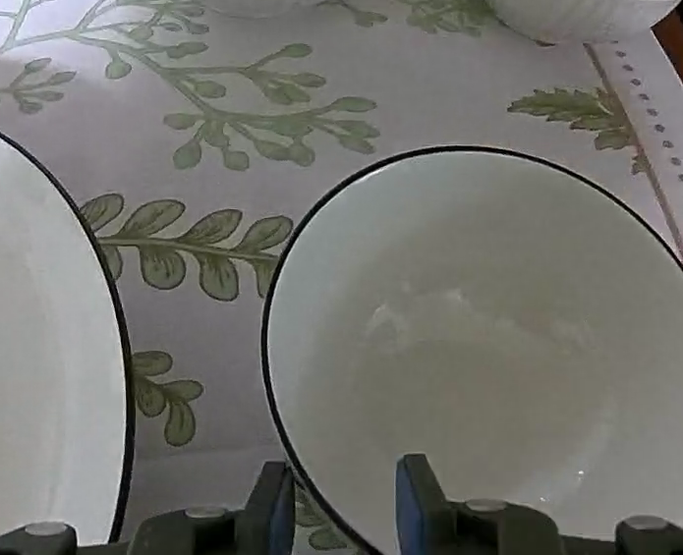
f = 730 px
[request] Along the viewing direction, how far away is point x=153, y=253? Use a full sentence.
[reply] Along the camera's viewing axis, point x=153, y=253 is 9.3 inches out.
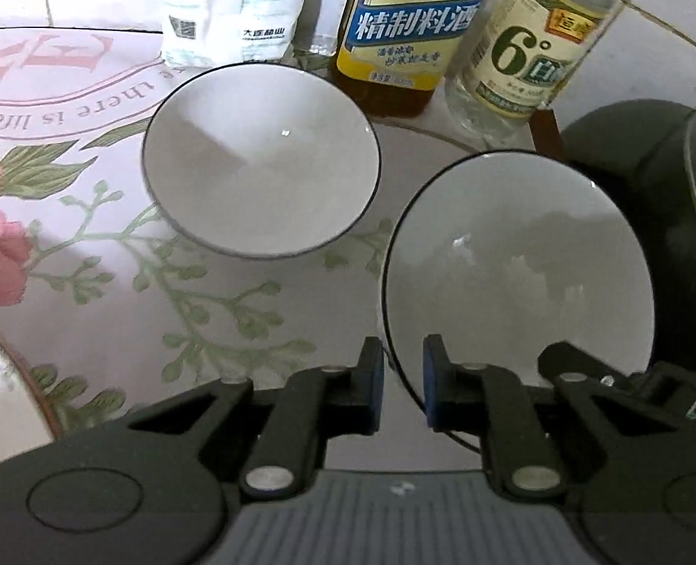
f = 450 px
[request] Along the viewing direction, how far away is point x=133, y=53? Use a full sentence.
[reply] Along the camera's viewing axis, point x=133, y=53 is 11.2 inches out.
